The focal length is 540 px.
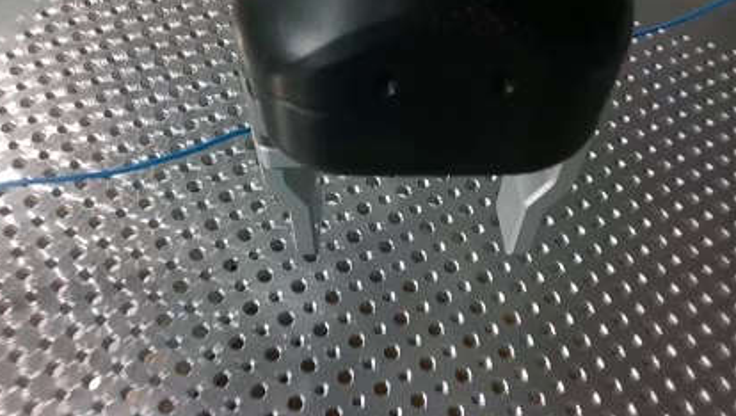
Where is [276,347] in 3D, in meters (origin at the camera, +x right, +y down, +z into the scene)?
(-0.049, 0.074, 0.286)

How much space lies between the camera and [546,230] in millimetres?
331

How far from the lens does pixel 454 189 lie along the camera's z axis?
0.339 meters

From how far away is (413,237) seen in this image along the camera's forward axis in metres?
0.321

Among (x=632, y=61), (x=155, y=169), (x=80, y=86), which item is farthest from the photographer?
(x=632, y=61)

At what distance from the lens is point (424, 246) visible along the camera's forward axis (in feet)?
1.047

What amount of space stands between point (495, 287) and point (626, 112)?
172 millimetres

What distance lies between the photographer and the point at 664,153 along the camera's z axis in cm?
36.9

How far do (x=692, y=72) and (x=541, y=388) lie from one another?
0.275 m

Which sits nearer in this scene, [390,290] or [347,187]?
[390,290]

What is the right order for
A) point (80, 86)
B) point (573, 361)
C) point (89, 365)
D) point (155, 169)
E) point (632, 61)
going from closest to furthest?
1. point (89, 365)
2. point (573, 361)
3. point (155, 169)
4. point (80, 86)
5. point (632, 61)

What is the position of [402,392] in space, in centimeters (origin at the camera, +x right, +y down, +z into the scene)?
(1.8, 9.7, 28.1)

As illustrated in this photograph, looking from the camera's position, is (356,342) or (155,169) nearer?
(356,342)

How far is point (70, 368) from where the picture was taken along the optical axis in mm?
272

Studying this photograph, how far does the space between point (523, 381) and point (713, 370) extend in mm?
111

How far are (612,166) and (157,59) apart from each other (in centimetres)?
31.1

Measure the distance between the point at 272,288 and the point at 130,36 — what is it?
208mm

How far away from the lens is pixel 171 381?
274 millimetres

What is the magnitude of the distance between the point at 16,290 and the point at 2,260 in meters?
0.020

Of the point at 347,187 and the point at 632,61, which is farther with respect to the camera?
the point at 632,61

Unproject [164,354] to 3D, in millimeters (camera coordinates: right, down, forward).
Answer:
(-105, 76, 279)

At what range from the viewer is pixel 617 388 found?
291mm

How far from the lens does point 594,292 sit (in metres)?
0.315
